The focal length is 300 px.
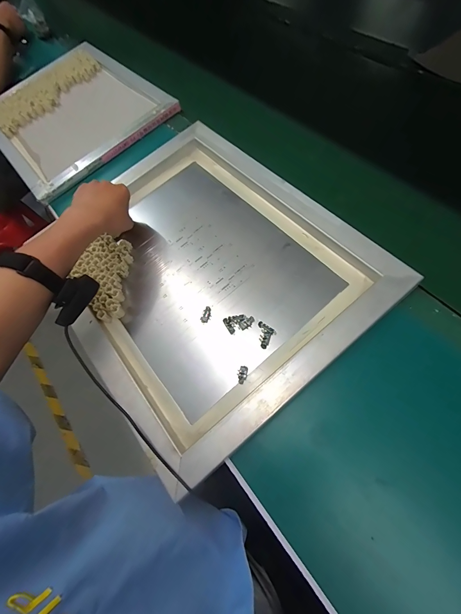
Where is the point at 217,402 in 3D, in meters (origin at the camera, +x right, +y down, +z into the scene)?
(-0.018, 0.128, 0.401)

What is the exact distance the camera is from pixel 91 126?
2.777ft

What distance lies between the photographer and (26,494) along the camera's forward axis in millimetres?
267

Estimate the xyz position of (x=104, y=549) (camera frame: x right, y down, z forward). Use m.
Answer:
(-0.105, 0.203, 0.251)

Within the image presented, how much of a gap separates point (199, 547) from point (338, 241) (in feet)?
1.410

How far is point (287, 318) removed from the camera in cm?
43.5

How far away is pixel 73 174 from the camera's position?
634 mm

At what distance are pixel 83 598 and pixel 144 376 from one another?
9.78 inches

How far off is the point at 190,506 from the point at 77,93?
3.271 ft

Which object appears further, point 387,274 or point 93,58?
point 93,58

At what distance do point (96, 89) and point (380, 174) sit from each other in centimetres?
78.1

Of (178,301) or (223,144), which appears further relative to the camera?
(223,144)

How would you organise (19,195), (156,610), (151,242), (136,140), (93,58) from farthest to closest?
(19,195) → (93,58) → (136,140) → (151,242) → (156,610)

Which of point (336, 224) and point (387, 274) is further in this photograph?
point (336, 224)

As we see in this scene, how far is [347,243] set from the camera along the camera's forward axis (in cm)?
44.5

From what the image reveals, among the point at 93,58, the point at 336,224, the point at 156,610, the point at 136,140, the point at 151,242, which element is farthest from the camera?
the point at 93,58

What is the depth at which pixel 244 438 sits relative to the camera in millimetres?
353

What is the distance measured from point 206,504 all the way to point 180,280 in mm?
328

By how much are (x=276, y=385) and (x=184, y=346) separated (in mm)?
149

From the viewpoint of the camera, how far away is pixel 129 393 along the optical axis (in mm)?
398

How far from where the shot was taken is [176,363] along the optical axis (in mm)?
439

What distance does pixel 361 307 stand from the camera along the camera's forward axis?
1.281ft

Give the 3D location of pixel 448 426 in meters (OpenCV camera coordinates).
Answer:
(0.291, 0.159, 0.402)
